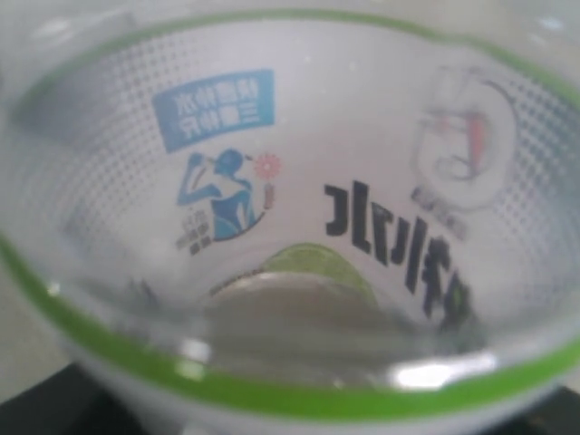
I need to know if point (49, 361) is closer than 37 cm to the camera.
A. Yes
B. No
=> A
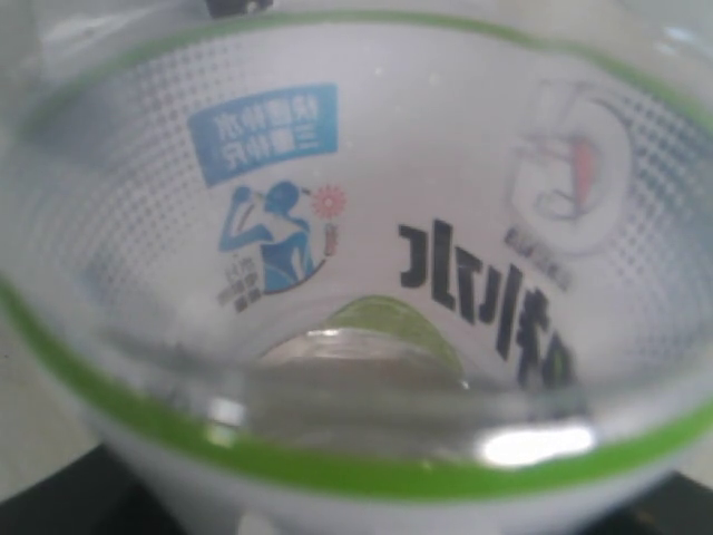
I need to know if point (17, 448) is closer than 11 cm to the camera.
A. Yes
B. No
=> B
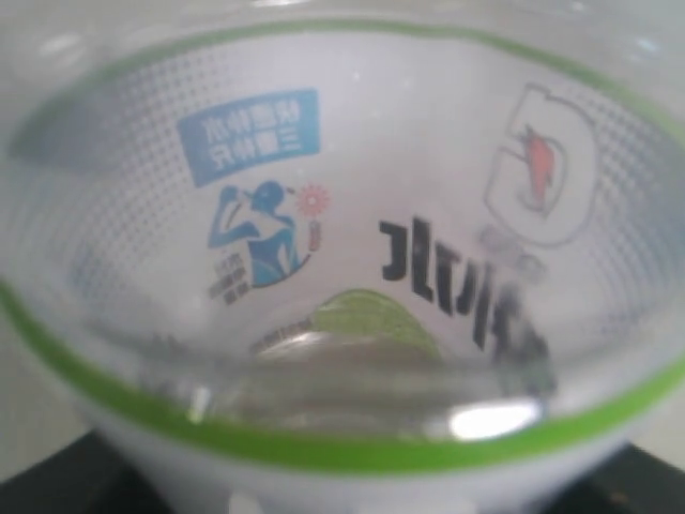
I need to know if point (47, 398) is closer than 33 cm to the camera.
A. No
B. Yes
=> B
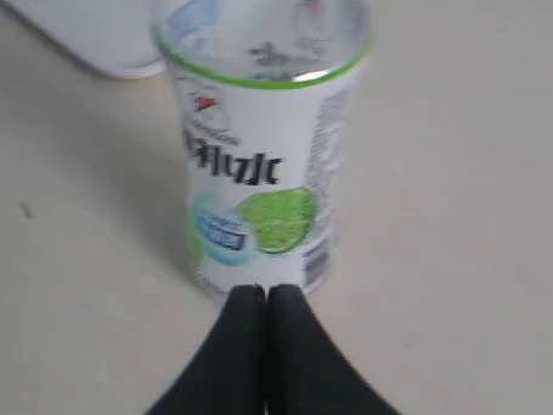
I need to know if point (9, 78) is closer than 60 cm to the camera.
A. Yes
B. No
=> A
